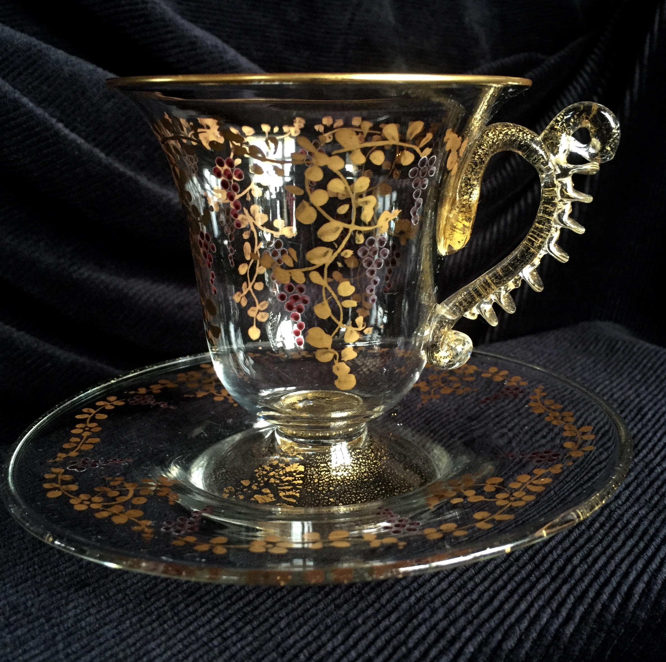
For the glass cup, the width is 8.0 cm.
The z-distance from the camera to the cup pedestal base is 21.6 cm.
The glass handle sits 21.4 cm from the camera.
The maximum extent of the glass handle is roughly 5.4 cm.
